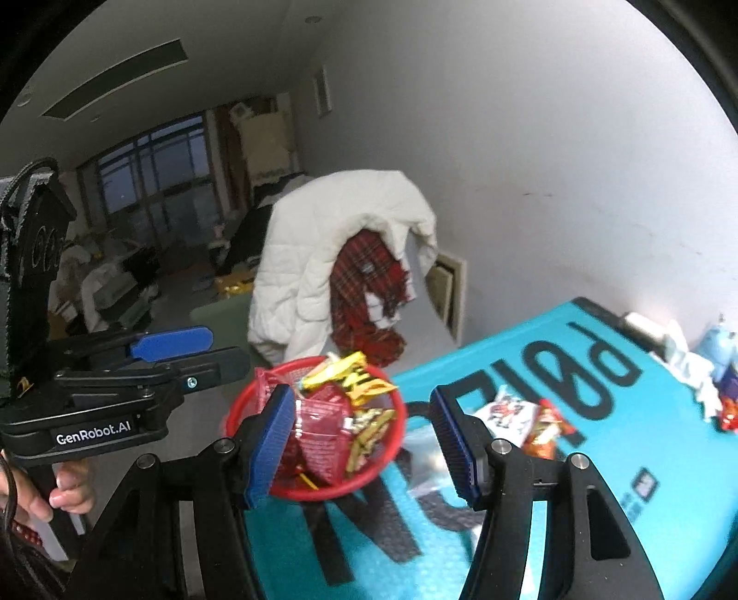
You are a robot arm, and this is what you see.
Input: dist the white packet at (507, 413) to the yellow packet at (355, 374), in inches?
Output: roughly 6.6 inches
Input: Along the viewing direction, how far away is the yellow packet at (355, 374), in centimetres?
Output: roughly 26.7 centimetres
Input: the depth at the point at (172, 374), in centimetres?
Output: roughly 10.1 centimetres
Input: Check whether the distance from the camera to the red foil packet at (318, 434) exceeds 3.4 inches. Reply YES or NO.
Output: YES
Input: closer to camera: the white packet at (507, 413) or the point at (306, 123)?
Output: the white packet at (507, 413)
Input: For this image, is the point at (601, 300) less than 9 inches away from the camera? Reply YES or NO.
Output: NO
